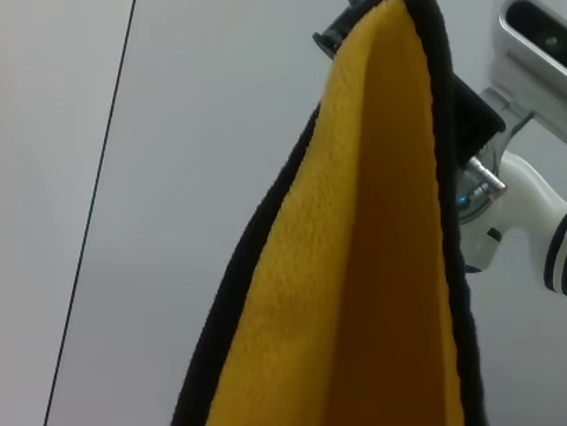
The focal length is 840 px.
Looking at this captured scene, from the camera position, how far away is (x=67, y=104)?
2.735 ft

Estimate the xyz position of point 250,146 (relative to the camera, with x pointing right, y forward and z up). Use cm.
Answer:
(-3.6, 90.0, 7.1)

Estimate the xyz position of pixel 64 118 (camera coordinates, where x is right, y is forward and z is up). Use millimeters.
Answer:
(-216, 833, 93)

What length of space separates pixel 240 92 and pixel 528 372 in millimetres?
776

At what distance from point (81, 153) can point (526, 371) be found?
2.870 ft

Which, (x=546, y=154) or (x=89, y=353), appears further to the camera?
(x=546, y=154)

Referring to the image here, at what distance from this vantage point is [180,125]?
914mm

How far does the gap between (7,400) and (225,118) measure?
35.8 cm

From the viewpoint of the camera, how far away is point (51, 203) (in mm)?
826

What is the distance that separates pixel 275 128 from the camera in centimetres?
90.1

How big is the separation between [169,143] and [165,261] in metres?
0.129

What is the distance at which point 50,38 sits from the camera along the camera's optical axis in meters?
0.790

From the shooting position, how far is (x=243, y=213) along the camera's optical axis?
2.899 feet

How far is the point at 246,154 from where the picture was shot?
898 mm

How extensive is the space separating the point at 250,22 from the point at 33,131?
0.924ft

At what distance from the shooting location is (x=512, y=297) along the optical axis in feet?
4.769

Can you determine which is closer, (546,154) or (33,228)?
(33,228)

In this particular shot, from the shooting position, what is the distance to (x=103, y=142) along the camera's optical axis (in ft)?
3.011

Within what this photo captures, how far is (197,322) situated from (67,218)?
0.555ft

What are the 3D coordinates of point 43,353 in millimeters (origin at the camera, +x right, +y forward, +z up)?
(-237, 840, -139)
